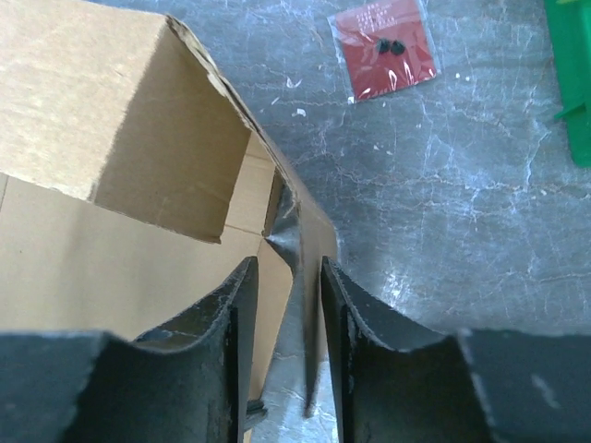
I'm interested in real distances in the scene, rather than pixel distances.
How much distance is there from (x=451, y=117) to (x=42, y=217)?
1.164 feet

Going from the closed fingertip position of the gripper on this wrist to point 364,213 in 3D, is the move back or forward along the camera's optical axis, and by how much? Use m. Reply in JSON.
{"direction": "forward", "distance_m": 0.122}

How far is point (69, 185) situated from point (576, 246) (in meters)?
0.300

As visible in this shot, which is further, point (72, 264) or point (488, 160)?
point (72, 264)

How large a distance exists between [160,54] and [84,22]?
0.035 m

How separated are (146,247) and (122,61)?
19.4cm

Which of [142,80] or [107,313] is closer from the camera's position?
[142,80]

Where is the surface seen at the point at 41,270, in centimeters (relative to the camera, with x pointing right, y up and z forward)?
(-22.8, -4.4, 32.3)

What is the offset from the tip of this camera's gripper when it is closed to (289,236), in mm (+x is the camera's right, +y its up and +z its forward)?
(-1, 7, 131)

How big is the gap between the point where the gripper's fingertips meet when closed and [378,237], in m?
0.137

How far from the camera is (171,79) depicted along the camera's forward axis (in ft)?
0.490

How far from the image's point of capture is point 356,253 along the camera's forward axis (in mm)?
272

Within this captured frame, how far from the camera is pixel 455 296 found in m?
0.259

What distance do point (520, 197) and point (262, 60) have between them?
21.9 centimetres

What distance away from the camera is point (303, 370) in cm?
27.9

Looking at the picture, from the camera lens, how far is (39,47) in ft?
0.476

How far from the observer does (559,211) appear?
247 millimetres

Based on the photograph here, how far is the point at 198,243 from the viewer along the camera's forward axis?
0.292 meters

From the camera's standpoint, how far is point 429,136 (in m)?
0.263

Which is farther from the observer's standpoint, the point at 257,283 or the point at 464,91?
the point at 464,91

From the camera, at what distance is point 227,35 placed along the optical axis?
11.56 inches

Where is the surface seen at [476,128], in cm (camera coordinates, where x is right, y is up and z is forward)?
(13.1, 6.7, 25.7)

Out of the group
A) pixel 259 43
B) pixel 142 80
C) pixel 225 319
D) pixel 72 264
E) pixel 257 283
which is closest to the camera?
pixel 225 319

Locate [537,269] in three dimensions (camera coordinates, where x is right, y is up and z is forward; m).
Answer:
(0.170, -0.033, 0.249)

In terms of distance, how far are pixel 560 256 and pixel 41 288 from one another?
1.380 ft

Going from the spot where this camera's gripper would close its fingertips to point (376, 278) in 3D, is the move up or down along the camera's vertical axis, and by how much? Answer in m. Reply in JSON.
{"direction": "down", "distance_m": 0.024}

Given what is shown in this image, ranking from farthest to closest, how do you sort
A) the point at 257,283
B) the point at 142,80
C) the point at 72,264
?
1. the point at 72,264
2. the point at 142,80
3. the point at 257,283
